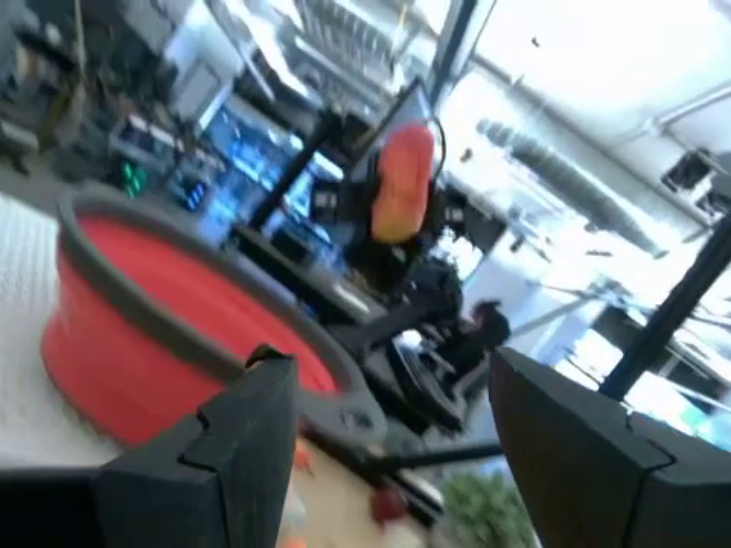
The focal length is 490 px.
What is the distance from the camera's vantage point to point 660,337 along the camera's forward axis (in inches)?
29.30

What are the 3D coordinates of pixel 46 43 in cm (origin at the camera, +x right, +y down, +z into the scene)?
(-274.9, -198.9, 411.3)

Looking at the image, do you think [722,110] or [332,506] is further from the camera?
[722,110]

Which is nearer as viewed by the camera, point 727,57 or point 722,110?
point 727,57

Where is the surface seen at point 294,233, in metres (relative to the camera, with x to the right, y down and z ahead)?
(-0.188, -0.106, 1.295)

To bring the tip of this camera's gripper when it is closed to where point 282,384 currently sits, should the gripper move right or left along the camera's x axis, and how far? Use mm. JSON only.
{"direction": "left", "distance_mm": 20}

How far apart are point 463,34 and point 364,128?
339.0 centimetres

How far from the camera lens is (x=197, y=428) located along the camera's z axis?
6.9cm

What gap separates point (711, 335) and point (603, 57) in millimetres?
2594

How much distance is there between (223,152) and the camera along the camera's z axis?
5370mm

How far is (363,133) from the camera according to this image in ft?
4.337

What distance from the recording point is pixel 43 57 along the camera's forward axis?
4.142 meters

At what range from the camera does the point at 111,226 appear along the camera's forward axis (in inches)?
12.05

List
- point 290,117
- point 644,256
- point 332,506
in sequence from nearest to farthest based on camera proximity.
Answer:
point 332,506 → point 644,256 → point 290,117

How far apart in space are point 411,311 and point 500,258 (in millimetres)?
4302

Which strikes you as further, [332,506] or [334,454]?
[334,454]

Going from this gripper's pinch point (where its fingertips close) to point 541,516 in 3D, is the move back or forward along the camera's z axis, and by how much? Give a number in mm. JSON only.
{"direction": "back", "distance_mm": 26}

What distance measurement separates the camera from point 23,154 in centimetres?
389.1

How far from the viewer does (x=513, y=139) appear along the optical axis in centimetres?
474.6

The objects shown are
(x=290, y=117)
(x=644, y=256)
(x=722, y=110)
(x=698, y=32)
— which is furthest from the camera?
(x=290, y=117)

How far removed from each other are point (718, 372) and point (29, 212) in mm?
5348

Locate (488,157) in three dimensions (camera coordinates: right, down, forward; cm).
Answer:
(119.0, -113.6, 486.2)

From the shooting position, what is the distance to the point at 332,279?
138.4cm

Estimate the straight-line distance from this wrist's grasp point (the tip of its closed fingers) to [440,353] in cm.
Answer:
379.7

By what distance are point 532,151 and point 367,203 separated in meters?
4.606

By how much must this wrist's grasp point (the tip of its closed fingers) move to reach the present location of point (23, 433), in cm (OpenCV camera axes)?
(-15.1, 4.7, 9.1)

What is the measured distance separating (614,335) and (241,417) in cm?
530.3
